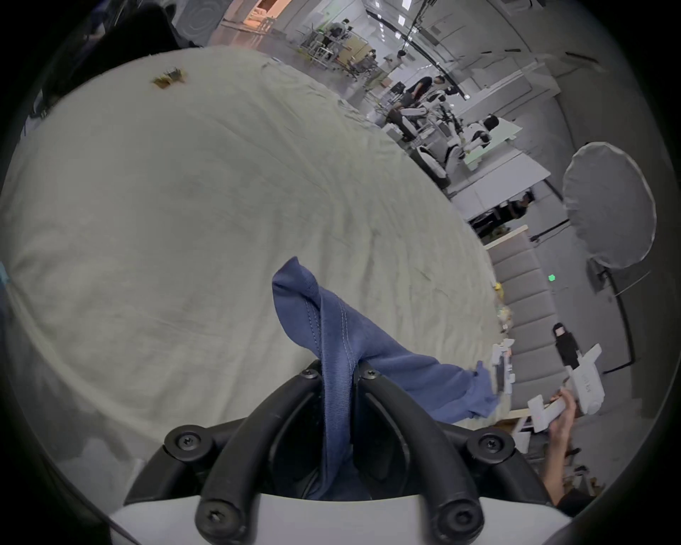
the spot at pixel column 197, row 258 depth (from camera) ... 7.0 inches
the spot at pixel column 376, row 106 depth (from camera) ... 138.3 inches
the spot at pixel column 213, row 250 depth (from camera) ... 7.5 inches
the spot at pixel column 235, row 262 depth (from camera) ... 8.0 inches
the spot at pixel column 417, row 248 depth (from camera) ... 18.9 inches
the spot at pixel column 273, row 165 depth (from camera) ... 11.3 inches
